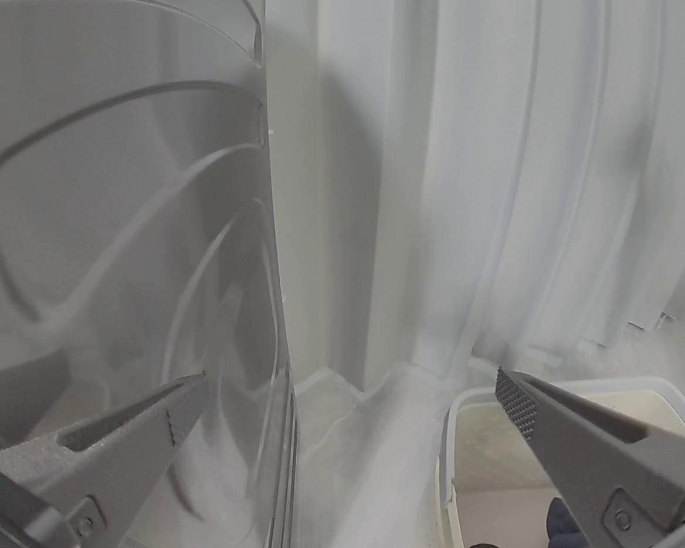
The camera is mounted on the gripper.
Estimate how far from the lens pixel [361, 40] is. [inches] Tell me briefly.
Its depth is about 15 inches.
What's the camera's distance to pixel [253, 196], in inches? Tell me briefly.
It's about 10 inches away.
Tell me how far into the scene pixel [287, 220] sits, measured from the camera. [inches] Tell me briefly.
About 20 inches.
